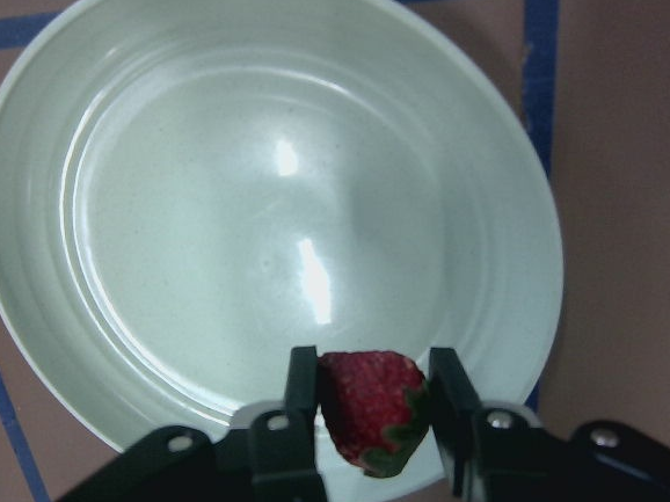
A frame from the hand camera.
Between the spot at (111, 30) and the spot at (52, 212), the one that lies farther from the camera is the spot at (52, 212).
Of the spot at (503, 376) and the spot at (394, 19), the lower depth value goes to the spot at (394, 19).
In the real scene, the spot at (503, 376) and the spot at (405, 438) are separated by 0.060m, point to point.
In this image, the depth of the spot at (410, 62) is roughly 0.153m.
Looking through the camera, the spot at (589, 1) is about 0.155m away.
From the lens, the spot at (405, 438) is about 0.135m away.
